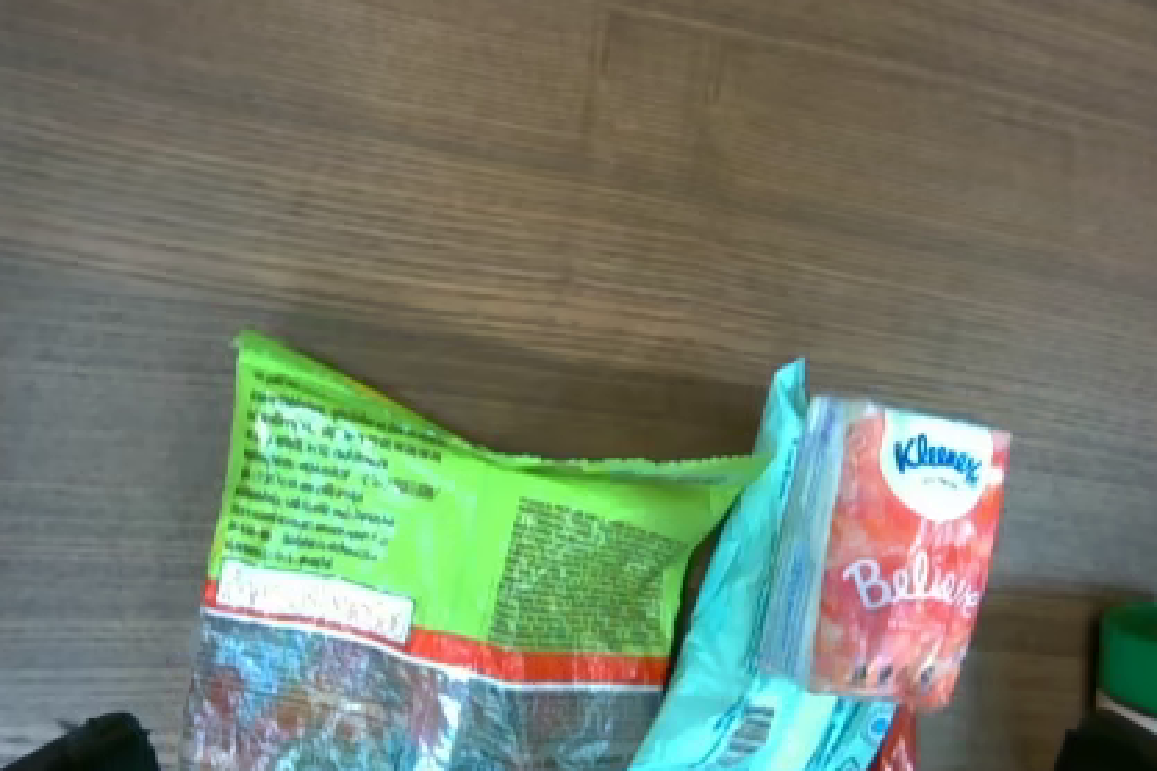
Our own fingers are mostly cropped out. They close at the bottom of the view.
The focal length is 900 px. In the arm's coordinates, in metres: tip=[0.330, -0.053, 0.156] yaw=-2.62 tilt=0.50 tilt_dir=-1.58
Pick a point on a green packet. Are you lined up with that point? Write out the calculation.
Green packet: at (448, 578)
Where the gripper would land: (463, 557)
Gap right in the picture ≈ -0.003 m
Gap up in the picture ≈ -0.005 m
Picture right, in the arm's axes = (cos(yaw), sin(yaw)) = (cos(-2.62), sin(-2.62)) = (-0.867, -0.498)
Picture up, in the arm's axes = (-sin(yaw), cos(yaw)) = (0.498, -0.867)
Move = gap right · picture right + gap up · picture up = -0.003 · (-0.867, -0.498) + (-0.005) · (0.498, -0.867) = (0.000, 0.006) m
Goal = tip + move = (0.330, -0.053) + (0.000, 0.006) = (0.330, -0.047) m
Distance to move = √(0.000² + 0.006²) = 0.006 m
Lined up (within 0.02 m)? 0.006 < 0.02, so yes
